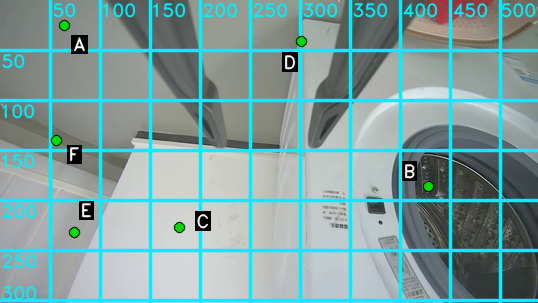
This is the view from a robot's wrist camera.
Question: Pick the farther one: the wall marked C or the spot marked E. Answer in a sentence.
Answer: Comparing how far the wall marked C and the spot marked E are from the camera, the farther is the spot marked E.

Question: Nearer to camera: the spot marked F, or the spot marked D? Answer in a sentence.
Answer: When the spot marked F and the spot marked D are compared by distance to the camera, the closer is the spot marked D.

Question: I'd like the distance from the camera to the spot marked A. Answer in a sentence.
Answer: The depth of the spot marked A is 22.1 inches.

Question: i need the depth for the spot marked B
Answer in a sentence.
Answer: From where the picture was taken, the spot marked B is about 25.2 inches away.

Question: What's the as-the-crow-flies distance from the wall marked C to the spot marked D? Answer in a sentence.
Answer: The straight-line distance between the wall marked C and the spot marked D is 29.9 inches.

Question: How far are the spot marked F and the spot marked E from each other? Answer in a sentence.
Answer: Measured point to point, the spot marked F and the spot marked E are 20.3 inches apart.

